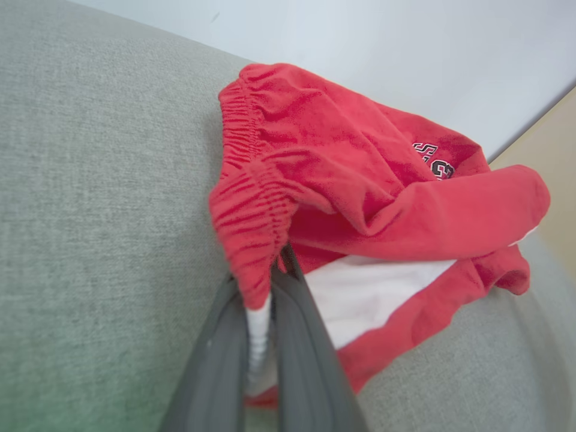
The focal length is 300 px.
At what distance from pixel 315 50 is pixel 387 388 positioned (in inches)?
23.32

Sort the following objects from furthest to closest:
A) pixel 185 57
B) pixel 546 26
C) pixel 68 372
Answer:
pixel 546 26 → pixel 185 57 → pixel 68 372

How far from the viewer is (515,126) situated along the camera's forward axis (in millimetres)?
1011

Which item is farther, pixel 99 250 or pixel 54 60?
pixel 54 60

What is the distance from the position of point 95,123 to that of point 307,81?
0.13 m

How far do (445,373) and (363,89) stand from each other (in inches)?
25.69

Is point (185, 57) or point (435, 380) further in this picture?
point (185, 57)

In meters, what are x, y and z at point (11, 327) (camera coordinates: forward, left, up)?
(0.070, 0.074, -0.030)

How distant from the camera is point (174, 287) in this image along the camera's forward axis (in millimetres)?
103

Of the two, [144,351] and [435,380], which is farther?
[435,380]

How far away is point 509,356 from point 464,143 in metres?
0.17

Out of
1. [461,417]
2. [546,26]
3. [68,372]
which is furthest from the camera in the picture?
[546,26]

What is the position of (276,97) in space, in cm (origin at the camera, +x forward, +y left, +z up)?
(17.2, 0.7, 7.0)

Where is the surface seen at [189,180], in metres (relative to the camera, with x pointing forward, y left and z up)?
(0.138, 0.047, 0.017)

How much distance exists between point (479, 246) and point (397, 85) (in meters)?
0.65

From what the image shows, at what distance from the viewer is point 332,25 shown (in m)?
0.55

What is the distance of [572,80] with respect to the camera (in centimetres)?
94.4

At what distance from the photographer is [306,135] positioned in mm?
183

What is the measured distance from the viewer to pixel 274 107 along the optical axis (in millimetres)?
171

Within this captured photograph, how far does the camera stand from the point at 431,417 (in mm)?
145

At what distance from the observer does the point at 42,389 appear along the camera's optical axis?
6.7 cm

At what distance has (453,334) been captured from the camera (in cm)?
19.3

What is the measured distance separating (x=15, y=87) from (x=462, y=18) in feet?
2.69
